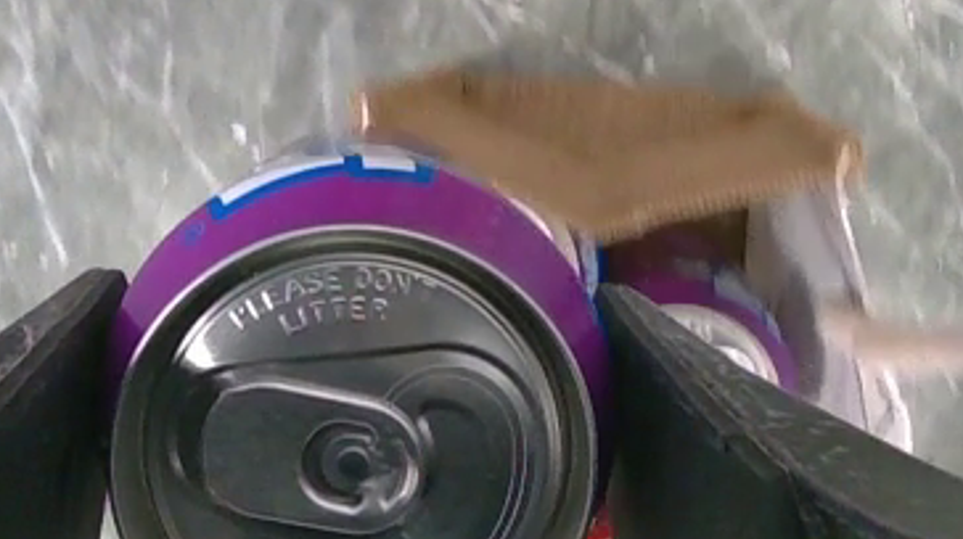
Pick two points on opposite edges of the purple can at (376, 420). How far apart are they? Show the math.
Actual size ≈ 5.5 cm
Edges: (115, 420), (604, 420)
Apparent size = 604 − 115 = 489 px
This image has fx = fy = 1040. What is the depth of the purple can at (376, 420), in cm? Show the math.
Depth = focal length × actual size / apparent size = 1040 × 5.5 / 489 = 11.7 cm
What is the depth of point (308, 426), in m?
0.111
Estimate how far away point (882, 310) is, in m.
0.389
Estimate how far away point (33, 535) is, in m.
0.102
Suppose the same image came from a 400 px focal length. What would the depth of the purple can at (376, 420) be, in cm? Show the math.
Depth = focal length × actual size / apparent size = 400 × 5.5 / 489 = 4.5 cm
